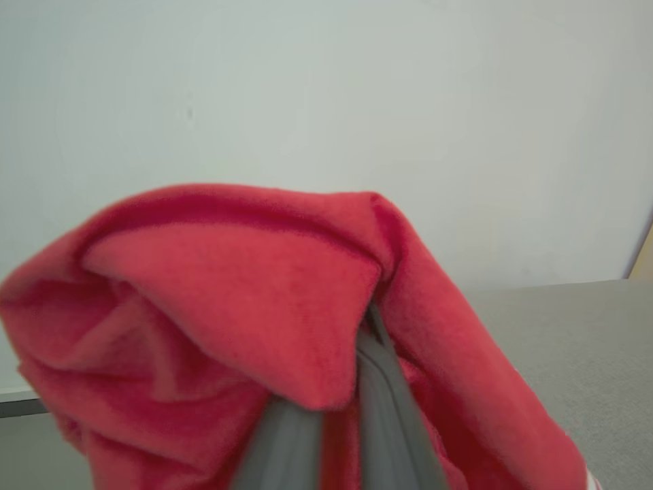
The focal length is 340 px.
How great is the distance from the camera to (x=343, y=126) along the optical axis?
0.65 metres

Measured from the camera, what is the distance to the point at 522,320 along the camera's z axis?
448mm

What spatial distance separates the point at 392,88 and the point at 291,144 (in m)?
0.22

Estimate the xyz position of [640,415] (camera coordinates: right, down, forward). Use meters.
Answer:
(0.312, 0.168, 0.284)

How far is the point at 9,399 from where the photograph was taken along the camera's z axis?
2.058 ft

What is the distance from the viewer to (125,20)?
51.5 cm

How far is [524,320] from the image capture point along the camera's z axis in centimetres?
44.7

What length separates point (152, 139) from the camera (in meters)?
0.57

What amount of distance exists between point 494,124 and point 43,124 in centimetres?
83.2

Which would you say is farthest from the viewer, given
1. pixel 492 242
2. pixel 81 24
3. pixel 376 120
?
pixel 492 242

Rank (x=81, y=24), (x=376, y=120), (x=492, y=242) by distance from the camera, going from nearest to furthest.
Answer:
(x=81, y=24) → (x=376, y=120) → (x=492, y=242)

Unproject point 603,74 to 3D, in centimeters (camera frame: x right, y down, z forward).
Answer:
(66.2, -41.2, 75.8)

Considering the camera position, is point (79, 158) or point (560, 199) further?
point (560, 199)

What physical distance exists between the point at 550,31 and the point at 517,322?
2.150ft

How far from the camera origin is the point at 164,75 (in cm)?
55.1

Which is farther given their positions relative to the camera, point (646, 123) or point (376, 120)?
point (646, 123)

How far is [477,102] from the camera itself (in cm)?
70.4

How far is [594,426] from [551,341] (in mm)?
140

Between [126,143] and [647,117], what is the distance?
1.24m

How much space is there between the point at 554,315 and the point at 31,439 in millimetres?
960

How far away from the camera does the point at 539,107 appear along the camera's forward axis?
74.3cm

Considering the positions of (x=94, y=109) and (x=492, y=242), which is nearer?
(x=94, y=109)

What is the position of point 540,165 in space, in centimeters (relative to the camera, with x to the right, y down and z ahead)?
(52.7, -19.8, 79.5)
